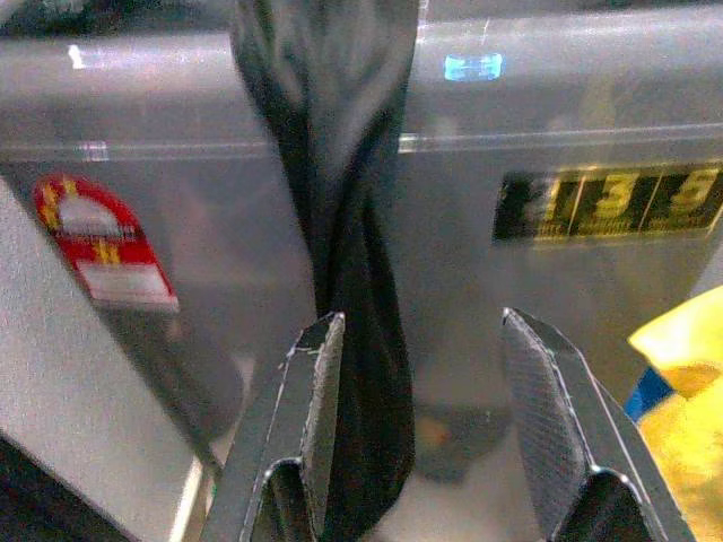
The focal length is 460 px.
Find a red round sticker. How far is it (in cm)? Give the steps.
Position in the image: (96, 230)
Edge pixels: (59, 174), (146, 307)
Size in the image = sqrt((146 - 59)^2 + (307 - 174)^2) = 159 px
True size: about 12.3 cm
Depth = focal length * true size / size in the image = 460 * 12.3 / 159 = 35.6 cm
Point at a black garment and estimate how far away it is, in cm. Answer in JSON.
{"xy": [324, 64], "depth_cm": 23.8}
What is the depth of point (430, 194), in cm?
27.9
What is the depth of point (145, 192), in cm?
29.7
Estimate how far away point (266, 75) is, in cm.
24.1
